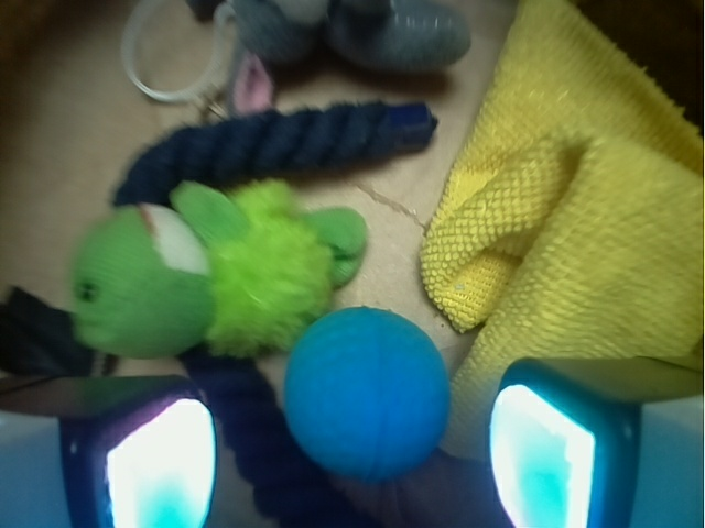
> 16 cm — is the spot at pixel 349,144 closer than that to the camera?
yep
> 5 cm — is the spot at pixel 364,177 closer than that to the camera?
nope
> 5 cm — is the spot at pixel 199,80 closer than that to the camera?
nope
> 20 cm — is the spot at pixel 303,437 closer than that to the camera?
yep
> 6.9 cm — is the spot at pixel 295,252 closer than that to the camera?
nope
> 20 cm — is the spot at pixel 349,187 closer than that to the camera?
yep
